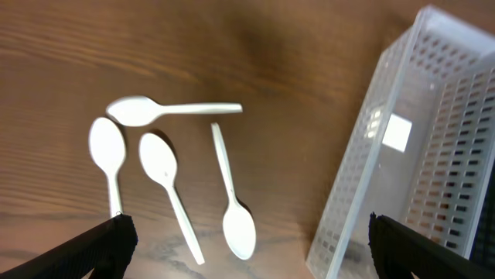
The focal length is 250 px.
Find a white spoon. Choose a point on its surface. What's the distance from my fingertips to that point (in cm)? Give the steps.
Where the fingertips would meet: at (246, 229), depth ≈ 9.5 cm
White spoon: at (134, 111), depth ≈ 31.6 cm
Forward = object depth − fingertip depth = 31.6 − 9.5 = 22.1 cm
Right of the fingertips ≈ -14.3 cm
Down from the fingertips ≈ -7.0 cm
Distance = √(forward² + right² + down²) = √(22.1² + (-14.3)² + (-7.0)²) = 27.2 cm
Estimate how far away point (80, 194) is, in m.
0.299
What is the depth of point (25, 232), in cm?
28.7
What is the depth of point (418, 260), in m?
0.067
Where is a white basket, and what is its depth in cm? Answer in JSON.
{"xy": [418, 184], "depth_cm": 34.2}
